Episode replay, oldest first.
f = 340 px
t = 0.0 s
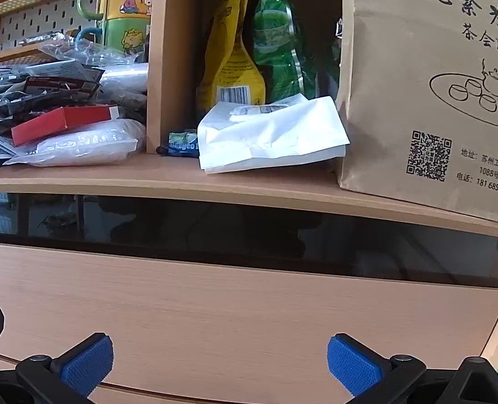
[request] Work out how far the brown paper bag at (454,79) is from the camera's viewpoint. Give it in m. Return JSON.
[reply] {"value_m": 0.21}
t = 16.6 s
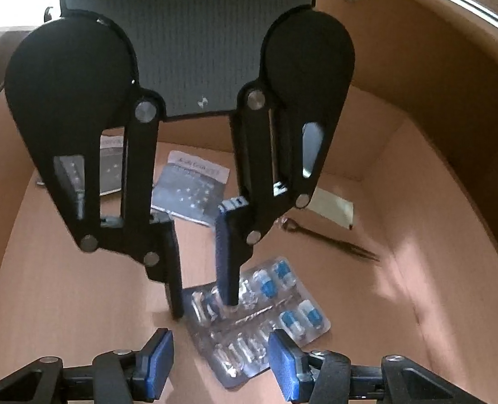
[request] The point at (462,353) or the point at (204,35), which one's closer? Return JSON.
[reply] {"value": "point at (204,35)"}
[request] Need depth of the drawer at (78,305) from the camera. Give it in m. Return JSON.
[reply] {"value_m": 0.19}
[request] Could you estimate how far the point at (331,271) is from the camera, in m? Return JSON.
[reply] {"value_m": 0.27}
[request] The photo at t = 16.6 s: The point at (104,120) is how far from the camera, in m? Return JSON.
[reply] {"value_m": 0.10}
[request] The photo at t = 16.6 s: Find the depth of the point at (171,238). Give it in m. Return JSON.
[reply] {"value_m": 0.15}
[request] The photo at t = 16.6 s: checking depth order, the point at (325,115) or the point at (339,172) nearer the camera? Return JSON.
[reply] {"value": "point at (325,115)"}
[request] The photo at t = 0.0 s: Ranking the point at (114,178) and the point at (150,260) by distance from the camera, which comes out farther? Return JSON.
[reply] {"value": "point at (150,260)"}
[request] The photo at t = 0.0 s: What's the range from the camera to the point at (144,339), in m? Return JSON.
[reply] {"value_m": 0.29}
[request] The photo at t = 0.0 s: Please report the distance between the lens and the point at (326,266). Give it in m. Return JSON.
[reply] {"value_m": 0.27}
